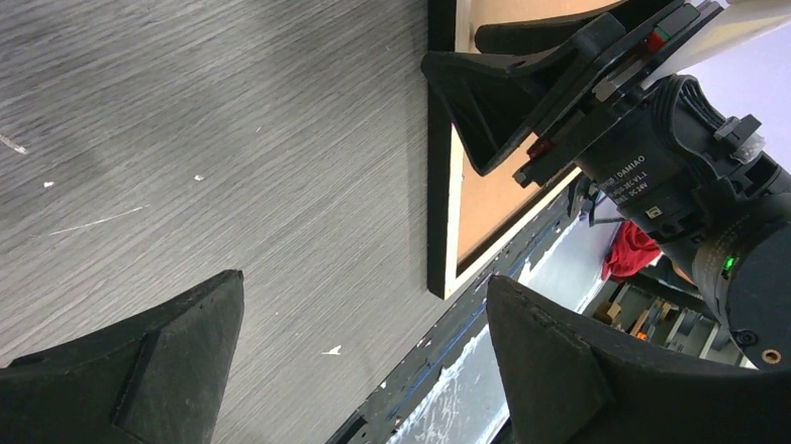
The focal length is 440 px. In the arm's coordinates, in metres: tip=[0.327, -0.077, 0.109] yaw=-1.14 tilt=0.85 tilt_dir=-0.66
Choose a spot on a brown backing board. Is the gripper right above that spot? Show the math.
Brown backing board: at (482, 208)
Going straight down, the gripper lands at: (222, 193)
Error right in the image ≈ 0.242 m
Error up in the image ≈ -0.096 m
Image right, in the arm's axes = (cos(yaw), sin(yaw)) = (cos(-1.14), sin(-1.14)) = (0.418, -0.909)
Image up, in the arm's axes = (-sin(yaw), cos(yaw)) = (0.909, 0.418)
Move = error right × image right + error up × image up = 0.242 × (0.418, -0.909) + (-0.096) × (0.909, 0.418) = (0.014, -0.260) m
New position = tip + move = (0.327, -0.077) + (0.014, -0.260) = (0.341, -0.337) m
Length of the move = √(0.014² + (-0.260)²) = 0.260 m
Lined up (within 0.02 m)? 0.260 ≥ 0.02, so no
